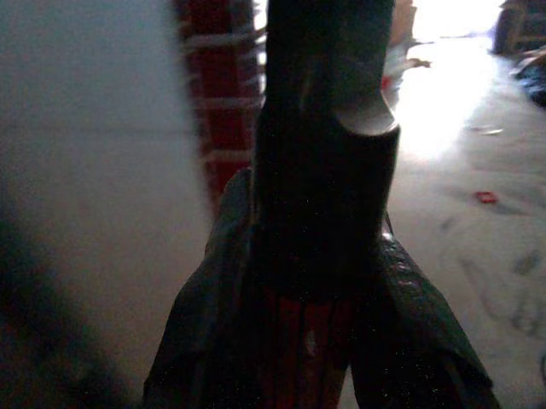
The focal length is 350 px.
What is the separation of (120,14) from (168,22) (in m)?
0.037

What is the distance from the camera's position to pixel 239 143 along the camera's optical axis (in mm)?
295

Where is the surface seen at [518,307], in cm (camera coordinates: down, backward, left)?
(29.2, -96.8, -67.8)

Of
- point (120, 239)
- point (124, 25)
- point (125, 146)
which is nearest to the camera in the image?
point (124, 25)

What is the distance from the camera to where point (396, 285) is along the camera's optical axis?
6.2 centimetres

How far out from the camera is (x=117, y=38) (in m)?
0.262

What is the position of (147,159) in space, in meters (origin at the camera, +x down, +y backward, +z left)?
(-0.041, -0.329, 0.122)

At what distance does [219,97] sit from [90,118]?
0.131m

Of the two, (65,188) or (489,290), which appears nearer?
(65,188)

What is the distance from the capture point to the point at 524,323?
927 millimetres

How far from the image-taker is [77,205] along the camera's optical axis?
15.57 inches

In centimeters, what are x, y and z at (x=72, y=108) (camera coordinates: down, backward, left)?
(-8.5, -31.1, 18.2)

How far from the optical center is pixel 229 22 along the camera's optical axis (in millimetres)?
237

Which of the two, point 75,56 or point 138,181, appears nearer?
point 75,56

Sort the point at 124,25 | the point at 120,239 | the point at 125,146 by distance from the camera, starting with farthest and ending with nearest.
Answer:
the point at 120,239 > the point at 125,146 > the point at 124,25

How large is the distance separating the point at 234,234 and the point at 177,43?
0.229 meters

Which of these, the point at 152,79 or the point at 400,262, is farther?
the point at 152,79

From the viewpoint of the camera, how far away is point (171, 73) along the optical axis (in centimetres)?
26.8

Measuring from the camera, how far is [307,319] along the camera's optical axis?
67mm

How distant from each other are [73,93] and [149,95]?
0.074m

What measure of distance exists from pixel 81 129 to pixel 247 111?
6.60 inches

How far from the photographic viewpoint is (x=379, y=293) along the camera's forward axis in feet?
0.210
